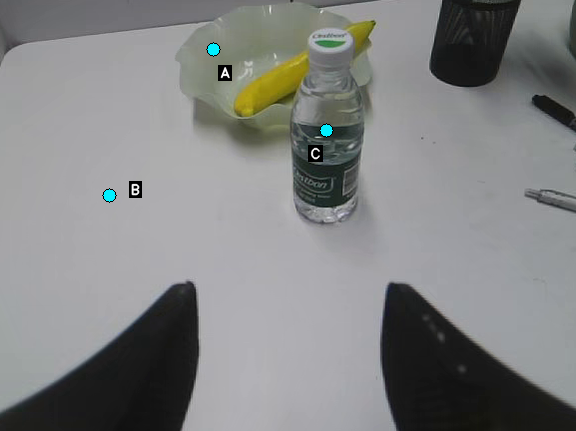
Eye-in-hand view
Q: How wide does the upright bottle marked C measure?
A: 2.2 inches
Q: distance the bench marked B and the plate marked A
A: 8.7 inches
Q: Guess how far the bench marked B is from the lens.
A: 18.8 inches
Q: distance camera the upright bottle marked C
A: 14.1 inches
